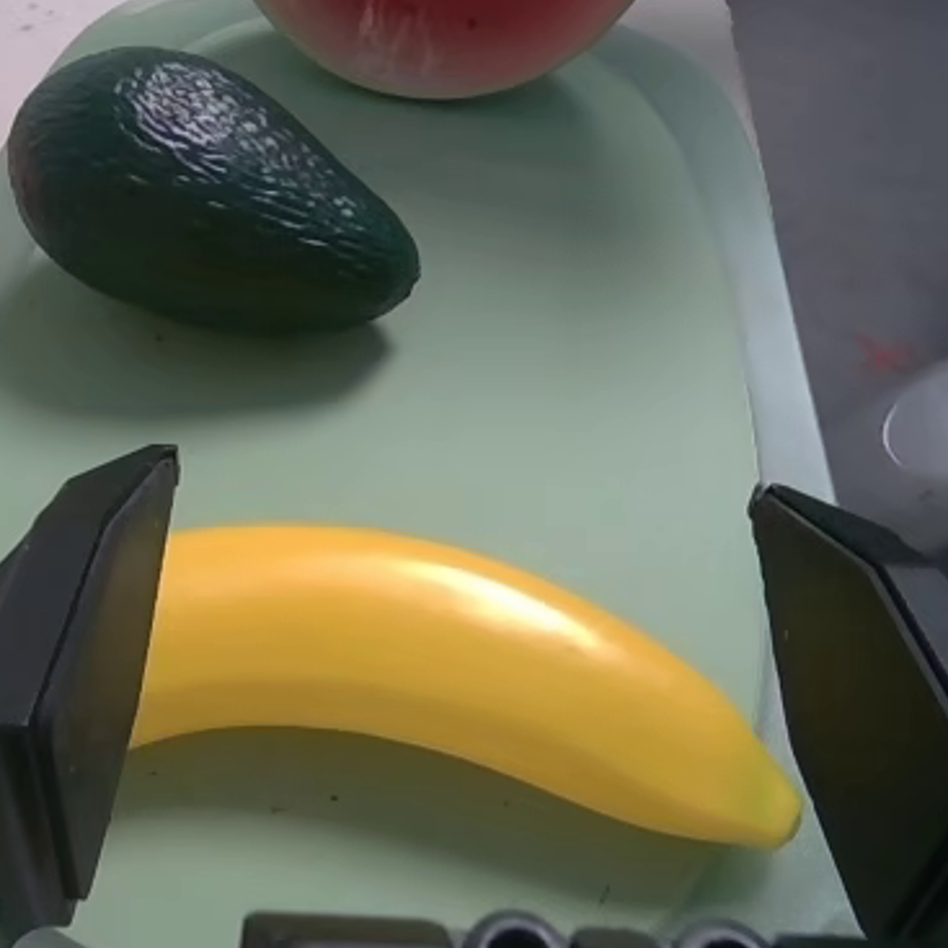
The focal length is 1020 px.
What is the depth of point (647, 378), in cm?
25.4
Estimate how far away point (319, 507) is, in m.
0.225
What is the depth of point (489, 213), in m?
0.291
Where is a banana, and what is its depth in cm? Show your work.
Pixel: (435, 667)
Edge pixels: (467, 764), (500, 565)
Apparent size = √((500 - 467)² + (764 - 565)²) = 202 px
Actual size ≈ 3.3 cm
Depth = focal length · actual size / apparent size = 1020 · 3.3 / 202 = 16.7 cm
